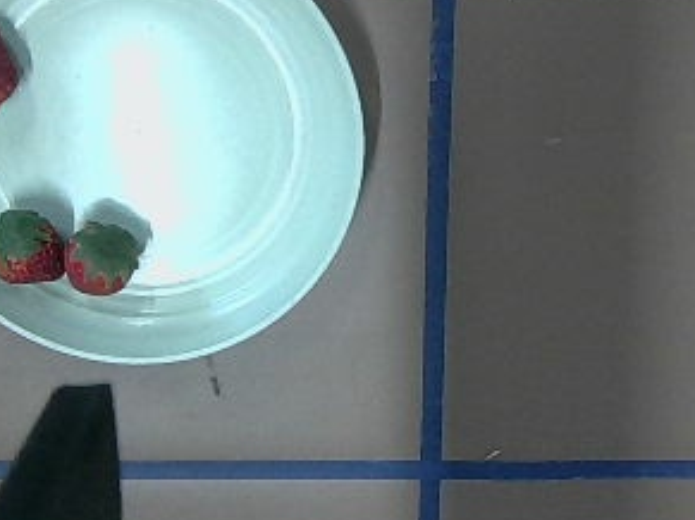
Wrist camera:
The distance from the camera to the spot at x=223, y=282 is 49.9 cm.
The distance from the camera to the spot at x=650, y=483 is 54.8 cm.
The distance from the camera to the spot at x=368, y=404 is 53.5 cm.
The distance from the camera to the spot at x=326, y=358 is 52.7 cm.
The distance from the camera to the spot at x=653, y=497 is 55.2 cm.
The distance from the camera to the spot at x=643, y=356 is 52.4 cm.
